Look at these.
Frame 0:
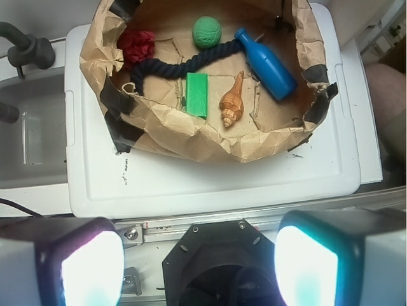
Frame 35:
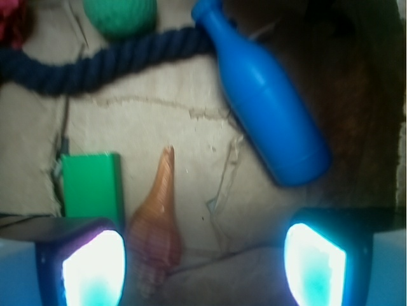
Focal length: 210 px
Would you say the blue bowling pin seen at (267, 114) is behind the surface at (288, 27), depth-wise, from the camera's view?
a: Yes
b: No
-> b
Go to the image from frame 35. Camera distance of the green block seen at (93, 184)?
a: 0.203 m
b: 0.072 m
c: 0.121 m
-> c
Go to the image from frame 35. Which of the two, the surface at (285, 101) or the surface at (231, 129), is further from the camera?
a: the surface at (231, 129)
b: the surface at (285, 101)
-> a
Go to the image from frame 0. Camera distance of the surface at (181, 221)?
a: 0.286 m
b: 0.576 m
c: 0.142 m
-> a
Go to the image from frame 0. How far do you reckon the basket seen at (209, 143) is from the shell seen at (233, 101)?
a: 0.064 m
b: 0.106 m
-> b
